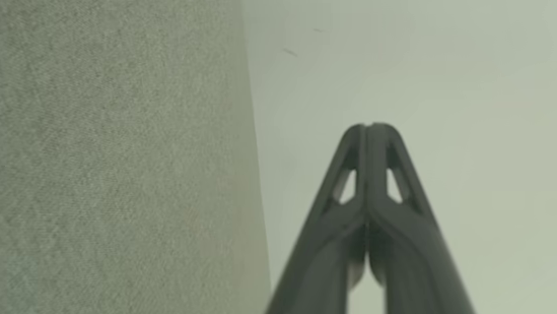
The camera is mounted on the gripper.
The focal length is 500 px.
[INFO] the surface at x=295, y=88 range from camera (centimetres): 63
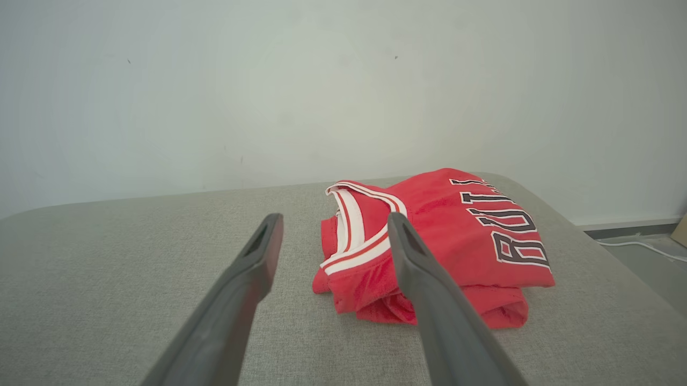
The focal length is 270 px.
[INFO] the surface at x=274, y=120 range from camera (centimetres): 60
